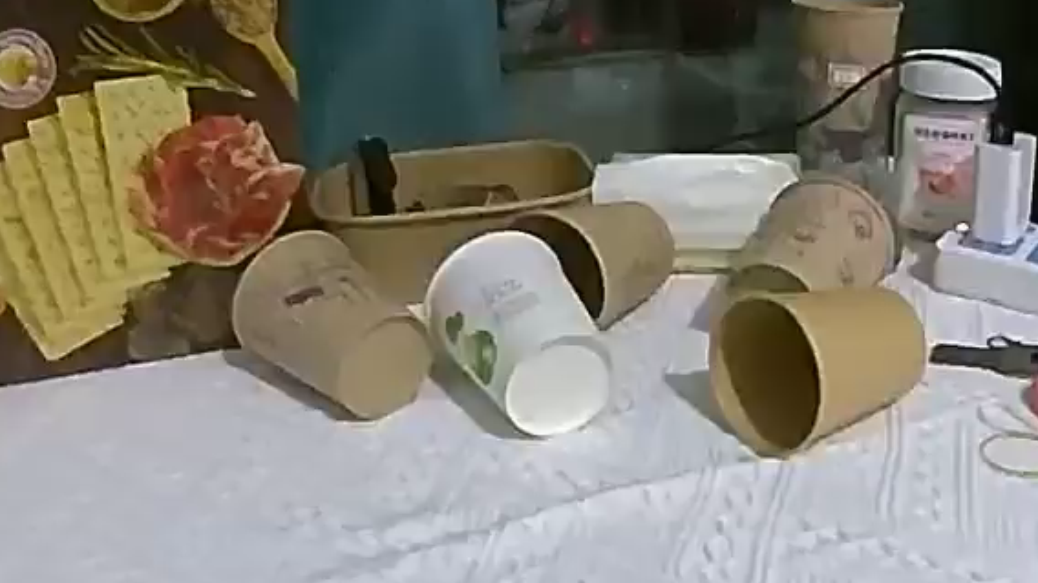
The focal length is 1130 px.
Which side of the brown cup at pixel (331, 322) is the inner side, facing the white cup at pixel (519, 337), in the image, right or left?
right
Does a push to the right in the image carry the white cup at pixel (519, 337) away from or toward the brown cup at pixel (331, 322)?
away from
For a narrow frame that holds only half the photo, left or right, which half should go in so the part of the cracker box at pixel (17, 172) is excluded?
right
